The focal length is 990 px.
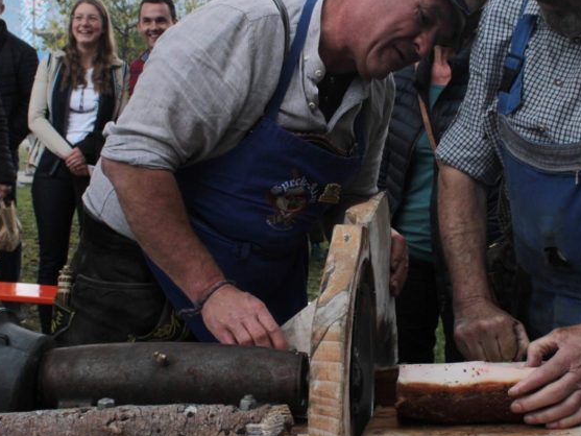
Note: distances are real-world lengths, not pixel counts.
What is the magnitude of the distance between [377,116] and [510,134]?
40 centimetres

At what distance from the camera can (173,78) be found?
2073mm

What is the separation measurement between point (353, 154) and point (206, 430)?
1013 millimetres

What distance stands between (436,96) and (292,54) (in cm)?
155

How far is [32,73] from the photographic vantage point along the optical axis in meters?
6.89

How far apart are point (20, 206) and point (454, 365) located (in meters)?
11.6

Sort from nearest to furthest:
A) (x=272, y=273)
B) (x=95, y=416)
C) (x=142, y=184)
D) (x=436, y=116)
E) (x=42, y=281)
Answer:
(x=95, y=416), (x=142, y=184), (x=272, y=273), (x=436, y=116), (x=42, y=281)

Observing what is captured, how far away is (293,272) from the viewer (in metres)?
2.61

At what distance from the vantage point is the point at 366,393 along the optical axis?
1.81 m

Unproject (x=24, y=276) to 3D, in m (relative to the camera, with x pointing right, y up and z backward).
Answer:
(-2.23, -0.49, -8.48)

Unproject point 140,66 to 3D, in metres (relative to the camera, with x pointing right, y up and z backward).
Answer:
(-0.76, 0.77, -5.05)

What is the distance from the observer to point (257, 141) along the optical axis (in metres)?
2.20

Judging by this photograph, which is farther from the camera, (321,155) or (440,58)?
(440,58)

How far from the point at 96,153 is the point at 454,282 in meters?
3.73

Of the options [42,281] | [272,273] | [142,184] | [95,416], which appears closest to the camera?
[95,416]

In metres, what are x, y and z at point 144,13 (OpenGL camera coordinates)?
(-0.87, 1.22, -5.94)

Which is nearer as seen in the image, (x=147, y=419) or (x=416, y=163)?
(x=147, y=419)

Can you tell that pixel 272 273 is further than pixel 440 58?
No

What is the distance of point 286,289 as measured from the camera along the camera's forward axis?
8.51 ft

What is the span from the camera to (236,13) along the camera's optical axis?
213 cm

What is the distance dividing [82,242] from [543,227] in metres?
1.19

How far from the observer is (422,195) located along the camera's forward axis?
372 cm

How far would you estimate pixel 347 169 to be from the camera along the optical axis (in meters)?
2.37
